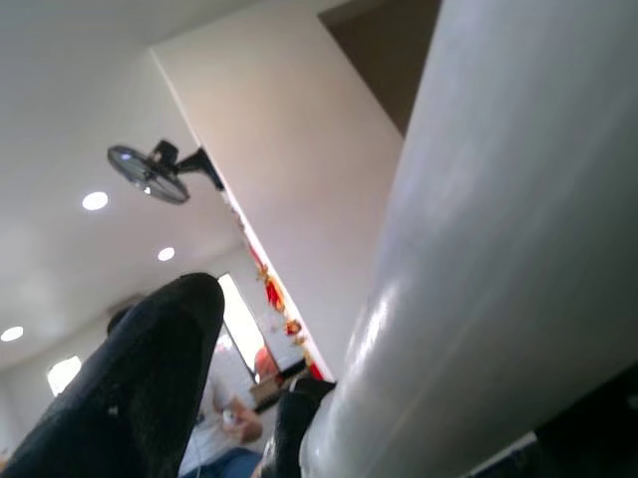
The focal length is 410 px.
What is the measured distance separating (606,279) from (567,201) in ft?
0.060

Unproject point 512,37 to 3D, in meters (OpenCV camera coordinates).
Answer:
(0.041, -0.042, 0.085)

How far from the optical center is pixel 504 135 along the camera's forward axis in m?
0.090

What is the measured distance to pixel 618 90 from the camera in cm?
7.4

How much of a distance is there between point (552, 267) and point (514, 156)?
0.085 ft

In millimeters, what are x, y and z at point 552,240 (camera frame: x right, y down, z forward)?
(51, 1, 87)

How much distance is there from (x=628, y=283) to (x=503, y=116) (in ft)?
0.142

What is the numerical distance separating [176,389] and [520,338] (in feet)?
0.270

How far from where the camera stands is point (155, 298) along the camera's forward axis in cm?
7.6

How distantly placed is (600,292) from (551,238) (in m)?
0.015

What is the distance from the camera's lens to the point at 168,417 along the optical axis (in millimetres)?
67

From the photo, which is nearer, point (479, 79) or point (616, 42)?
point (616, 42)

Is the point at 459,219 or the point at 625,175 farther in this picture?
the point at 459,219

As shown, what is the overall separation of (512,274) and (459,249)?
1.5 centimetres

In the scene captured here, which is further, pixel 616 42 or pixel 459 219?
pixel 459 219

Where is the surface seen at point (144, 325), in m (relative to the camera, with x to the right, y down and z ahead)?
(-0.030, 0.016, 0.070)

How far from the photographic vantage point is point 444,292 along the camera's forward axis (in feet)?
0.378

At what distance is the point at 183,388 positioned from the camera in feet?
0.239

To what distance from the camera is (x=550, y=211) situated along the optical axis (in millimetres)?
86

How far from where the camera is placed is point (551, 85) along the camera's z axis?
0.267ft

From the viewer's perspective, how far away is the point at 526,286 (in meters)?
0.094
